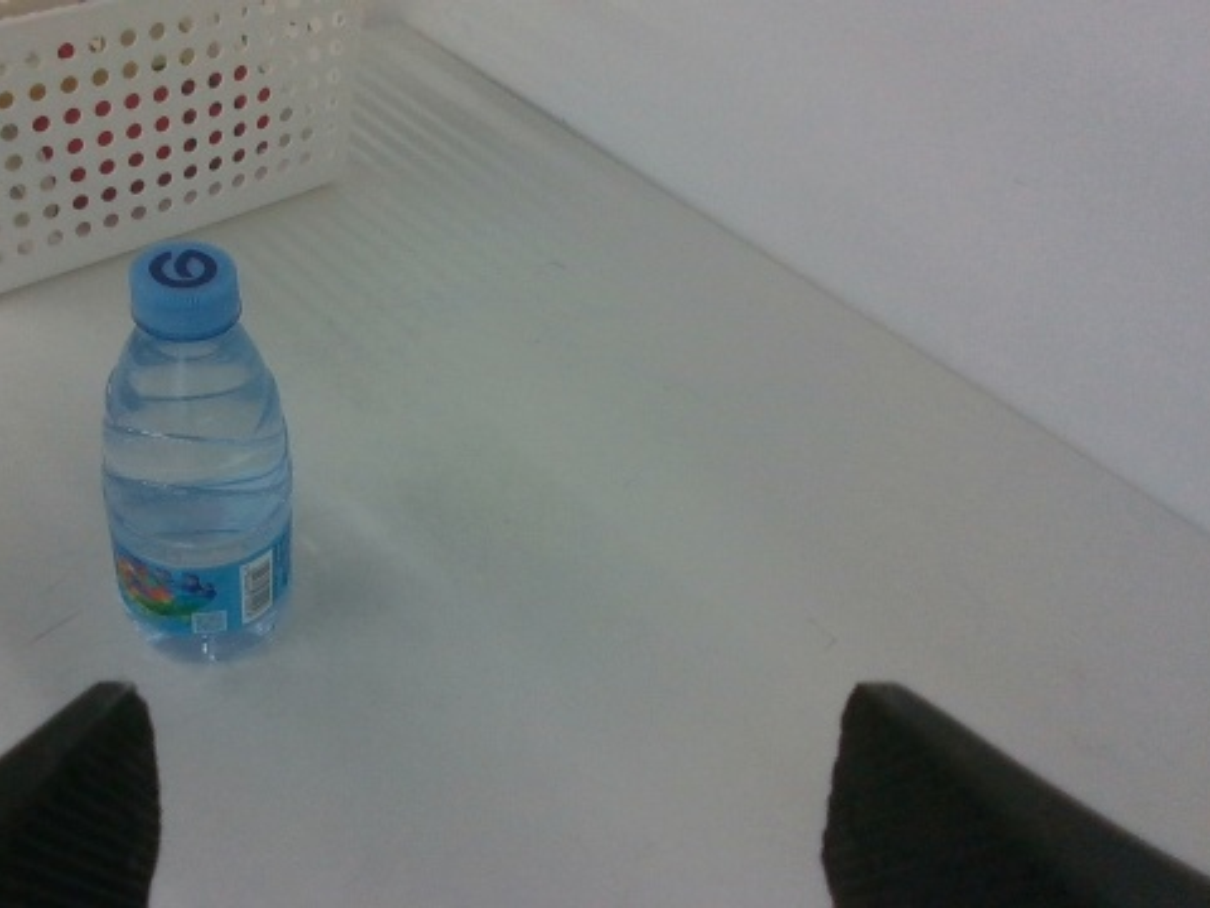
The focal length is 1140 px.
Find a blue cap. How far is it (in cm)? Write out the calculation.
Position in the image: (180, 278)
Opposite edges: (132, 291), (238, 291)
Apparent size = 238 − 132 = 106 px
Physical size ≈ 3.0 cm
Depth = focal length × physical size / apparent size = 1140 × 3.0 / 106 = 32.3 cm
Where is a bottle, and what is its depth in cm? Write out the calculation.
Position in the image: (197, 440)
Opposite edges: (104, 451), (288, 451)
Apparent size = 288 − 104 = 184 px
Physical size ≈ 6.0 cm
Depth = focal length × physical size / apparent size = 1140 × 6.0 / 184 = 37.2 cm
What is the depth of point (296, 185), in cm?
68.4
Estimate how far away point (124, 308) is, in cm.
59.2
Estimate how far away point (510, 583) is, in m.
0.49
